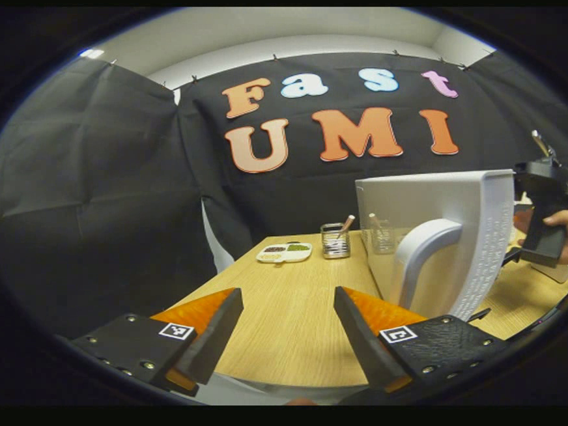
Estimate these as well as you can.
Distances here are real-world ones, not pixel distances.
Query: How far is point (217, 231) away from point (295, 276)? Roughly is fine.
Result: 75 centimetres.
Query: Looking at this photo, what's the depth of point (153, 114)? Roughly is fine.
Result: 88 centimetres.
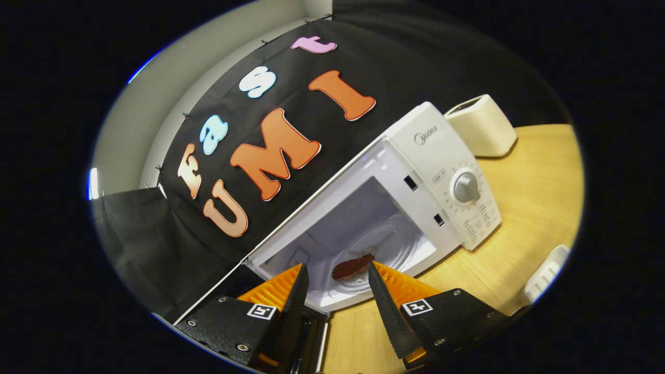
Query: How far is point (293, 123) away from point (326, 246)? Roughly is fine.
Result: 55 centimetres.
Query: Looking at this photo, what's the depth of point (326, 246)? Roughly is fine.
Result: 51 centimetres.
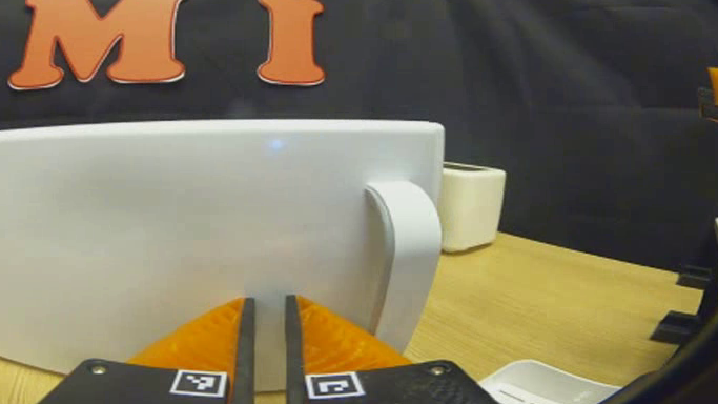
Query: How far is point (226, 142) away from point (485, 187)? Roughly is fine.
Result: 43 centimetres.
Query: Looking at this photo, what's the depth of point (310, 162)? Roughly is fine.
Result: 14 centimetres.
